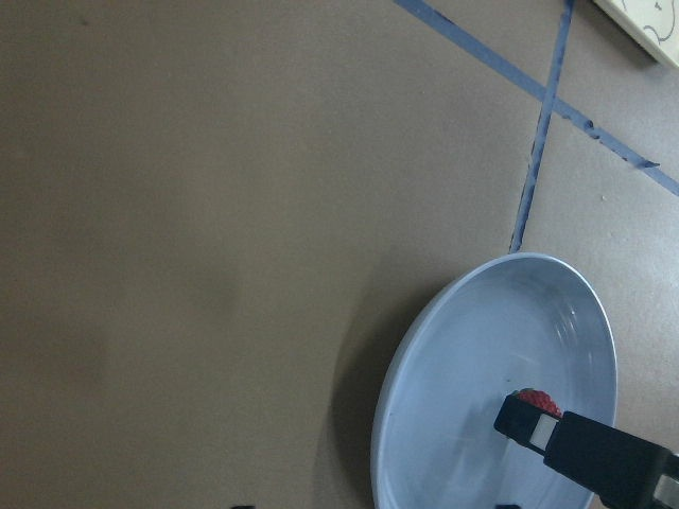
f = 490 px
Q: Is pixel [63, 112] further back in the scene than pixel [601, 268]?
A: No
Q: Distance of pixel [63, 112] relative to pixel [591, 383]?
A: 34.2 centimeters
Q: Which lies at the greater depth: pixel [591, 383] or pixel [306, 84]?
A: Pixel [591, 383]
